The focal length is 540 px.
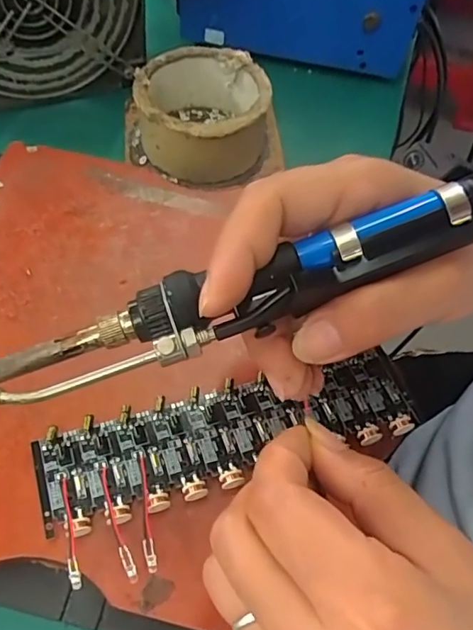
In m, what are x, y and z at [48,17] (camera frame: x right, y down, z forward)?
(-0.122, -0.192, 0.359)

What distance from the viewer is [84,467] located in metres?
0.214

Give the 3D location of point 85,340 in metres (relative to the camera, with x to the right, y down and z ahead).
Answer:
(-0.053, 0.009, 0.185)

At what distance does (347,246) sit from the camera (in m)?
0.185

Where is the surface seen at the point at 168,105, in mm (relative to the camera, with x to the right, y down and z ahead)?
(-50, -150, 401)

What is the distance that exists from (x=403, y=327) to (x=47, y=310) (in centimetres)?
16.7

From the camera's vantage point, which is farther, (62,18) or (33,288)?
(62,18)

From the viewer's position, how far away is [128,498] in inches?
8.24

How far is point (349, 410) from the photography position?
9.45 inches

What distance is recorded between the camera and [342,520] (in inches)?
5.75

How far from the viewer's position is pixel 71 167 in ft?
1.053

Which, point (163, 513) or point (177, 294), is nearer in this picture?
point (177, 294)

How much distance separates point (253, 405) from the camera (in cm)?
23.8

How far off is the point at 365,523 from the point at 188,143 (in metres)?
0.253

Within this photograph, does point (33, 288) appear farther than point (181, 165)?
No

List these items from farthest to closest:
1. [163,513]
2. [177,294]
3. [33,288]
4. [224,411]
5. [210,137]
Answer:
1. [210,137]
2. [33,288]
3. [224,411]
4. [163,513]
5. [177,294]

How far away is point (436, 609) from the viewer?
0.437ft

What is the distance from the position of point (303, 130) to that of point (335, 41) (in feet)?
0.228

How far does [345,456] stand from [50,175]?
0.239 m

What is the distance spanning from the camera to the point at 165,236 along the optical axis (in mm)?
296

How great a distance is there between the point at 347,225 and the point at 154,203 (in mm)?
150

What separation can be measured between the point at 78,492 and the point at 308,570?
10.7 centimetres

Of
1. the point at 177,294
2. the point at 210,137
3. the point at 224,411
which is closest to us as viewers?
the point at 177,294
